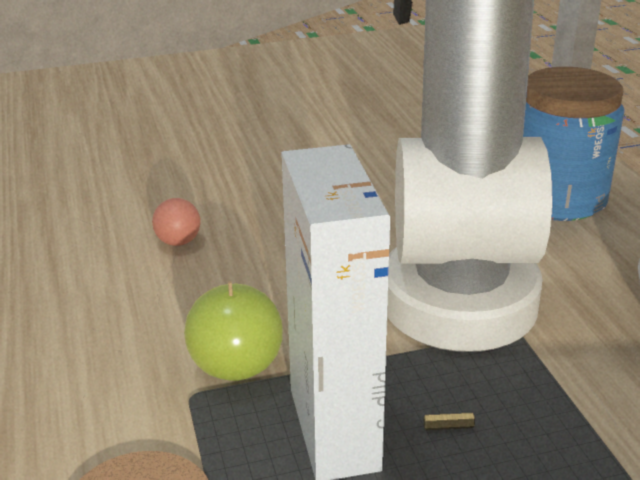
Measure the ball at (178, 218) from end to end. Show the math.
True size: about 3.9 cm
Edges: (159, 238), (192, 205)
Size in pixels = sqrt((192 - 159)^2 + (238 - 205)^2) = 47 px
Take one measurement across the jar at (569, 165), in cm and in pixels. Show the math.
True size: about 13.4 cm
Edges: (565, 220), (578, 67)
Size in pixels = sqrt((578 - 565)^2 + (220 - 67)^2) = 154 px
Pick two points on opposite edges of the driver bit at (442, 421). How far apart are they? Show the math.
True size: about 3.2 cm
Edges: (424, 422), (474, 420)
Size in pixels = sqrt((474 - 424)^2 + (422 - 420)^2) = 50 px
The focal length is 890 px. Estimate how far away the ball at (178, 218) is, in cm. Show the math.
Depth = focal length * true size / size in pixels = 890 * 3.9 / 47 = 73.9 cm
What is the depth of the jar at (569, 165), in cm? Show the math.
Depth = focal length * true size / size in pixels = 890 * 13.4 / 154 = 77.4 cm
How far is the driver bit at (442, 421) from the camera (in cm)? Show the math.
Depth = focal length * true size / size in pixels = 890 * 3.2 / 50 = 57.0 cm
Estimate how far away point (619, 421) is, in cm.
57.5
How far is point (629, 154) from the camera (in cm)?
270.0
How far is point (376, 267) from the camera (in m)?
0.46
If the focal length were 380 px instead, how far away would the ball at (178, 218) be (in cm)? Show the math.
Depth = focal length * true size / size in pixels = 380 * 3.9 / 47 = 31.5 cm
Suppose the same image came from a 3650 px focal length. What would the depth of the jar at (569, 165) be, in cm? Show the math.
Depth = focal length * true size / size in pixels = 3650 * 13.4 / 154 = 317.6 cm
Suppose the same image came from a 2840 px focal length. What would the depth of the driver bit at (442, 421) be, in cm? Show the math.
Depth = focal length * true size / size in pixels = 2840 * 3.2 / 50 = 181.8 cm
